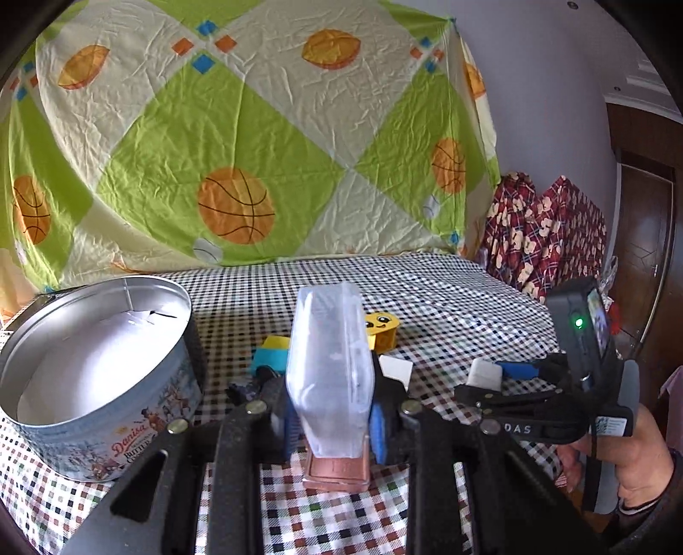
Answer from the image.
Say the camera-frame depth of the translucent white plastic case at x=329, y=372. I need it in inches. Roughly 3.0 in from the viewpoint.
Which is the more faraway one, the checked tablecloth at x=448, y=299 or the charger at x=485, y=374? That's the checked tablecloth.
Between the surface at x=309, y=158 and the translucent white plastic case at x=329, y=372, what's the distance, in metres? About 0.500 m, straight-line.
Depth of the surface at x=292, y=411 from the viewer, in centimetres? 7.9 cm or so.
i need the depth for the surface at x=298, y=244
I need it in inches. Estimated at 21.8 in.
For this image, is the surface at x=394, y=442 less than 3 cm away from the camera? no
